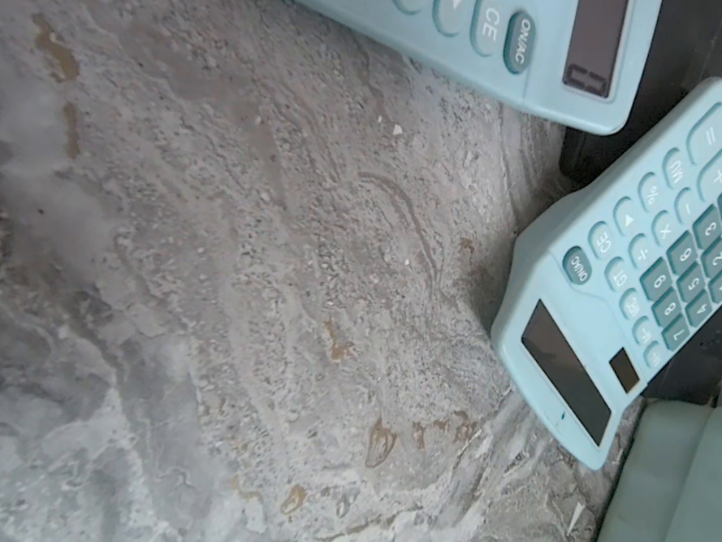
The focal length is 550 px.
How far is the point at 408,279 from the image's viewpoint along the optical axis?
189mm

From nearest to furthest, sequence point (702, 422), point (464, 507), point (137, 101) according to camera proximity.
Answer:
point (137, 101), point (464, 507), point (702, 422)

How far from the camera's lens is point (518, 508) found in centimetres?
25.2

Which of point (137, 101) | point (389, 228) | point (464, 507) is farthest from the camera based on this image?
point (464, 507)

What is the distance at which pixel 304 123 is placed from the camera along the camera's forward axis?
0.158 meters

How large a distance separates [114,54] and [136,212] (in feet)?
0.105

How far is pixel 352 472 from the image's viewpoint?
190mm

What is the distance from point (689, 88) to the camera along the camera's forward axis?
8.31 inches

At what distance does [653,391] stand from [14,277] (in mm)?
309

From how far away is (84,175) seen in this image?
134 mm

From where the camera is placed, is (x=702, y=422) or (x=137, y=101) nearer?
(x=137, y=101)

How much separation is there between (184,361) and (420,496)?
0.107 m

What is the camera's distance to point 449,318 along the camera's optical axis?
204 mm

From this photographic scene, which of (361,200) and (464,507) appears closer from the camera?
(361,200)

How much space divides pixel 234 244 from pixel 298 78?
4.5 cm

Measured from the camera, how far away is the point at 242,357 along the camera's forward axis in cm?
16.1

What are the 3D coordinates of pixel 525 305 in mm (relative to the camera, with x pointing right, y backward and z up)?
(60, -192, -12)

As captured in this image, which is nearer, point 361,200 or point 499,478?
point 361,200

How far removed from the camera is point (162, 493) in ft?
0.512

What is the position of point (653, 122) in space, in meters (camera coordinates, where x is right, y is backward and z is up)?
(0.126, -0.214, 0.061)

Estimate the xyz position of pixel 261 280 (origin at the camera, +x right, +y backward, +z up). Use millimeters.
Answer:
(-25, -160, -3)

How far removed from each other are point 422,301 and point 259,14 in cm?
9.8

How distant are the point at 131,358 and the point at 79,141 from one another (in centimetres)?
4.7
